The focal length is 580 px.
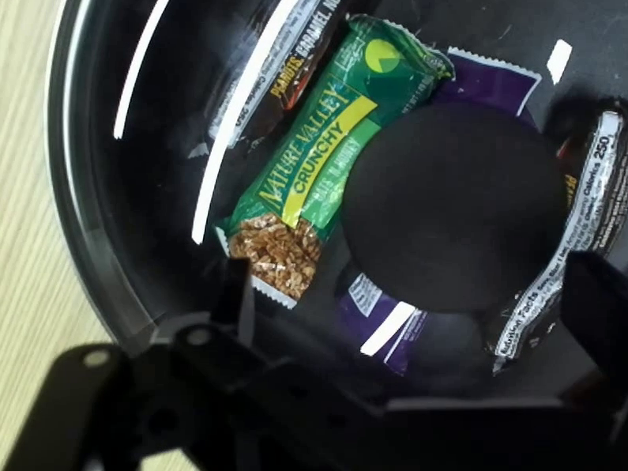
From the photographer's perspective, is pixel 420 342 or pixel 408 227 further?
pixel 420 342

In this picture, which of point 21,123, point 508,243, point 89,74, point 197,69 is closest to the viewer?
point 508,243

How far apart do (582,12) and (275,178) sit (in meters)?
0.14

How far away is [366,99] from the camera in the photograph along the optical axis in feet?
0.76

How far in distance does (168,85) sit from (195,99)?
0.01 meters

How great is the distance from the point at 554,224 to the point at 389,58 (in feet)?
0.37

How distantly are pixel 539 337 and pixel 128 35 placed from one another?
0.22 metres

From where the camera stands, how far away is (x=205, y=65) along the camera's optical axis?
256 mm

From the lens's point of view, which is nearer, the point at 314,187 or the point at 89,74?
the point at 89,74

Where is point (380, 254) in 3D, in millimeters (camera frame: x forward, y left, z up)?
(150, -17, -5)

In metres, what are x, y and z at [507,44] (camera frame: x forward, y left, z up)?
(0.243, -0.082, 0.081)

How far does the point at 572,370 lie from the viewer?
0.906 feet

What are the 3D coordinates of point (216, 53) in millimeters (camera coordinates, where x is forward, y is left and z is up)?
(256, 44, 82)

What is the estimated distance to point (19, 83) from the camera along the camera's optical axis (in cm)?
28.5

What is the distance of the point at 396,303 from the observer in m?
0.26

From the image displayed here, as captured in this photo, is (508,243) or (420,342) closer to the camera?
(508,243)

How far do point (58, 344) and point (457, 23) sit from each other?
276 mm

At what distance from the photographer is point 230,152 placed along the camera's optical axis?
25.7cm

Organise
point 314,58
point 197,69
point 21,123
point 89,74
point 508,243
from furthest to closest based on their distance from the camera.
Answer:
point 21,123 → point 197,69 → point 314,58 → point 89,74 → point 508,243

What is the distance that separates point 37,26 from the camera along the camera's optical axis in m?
0.27

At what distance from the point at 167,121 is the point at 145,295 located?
0.257 ft

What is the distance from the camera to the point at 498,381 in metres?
0.28

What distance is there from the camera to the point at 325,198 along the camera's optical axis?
250 mm
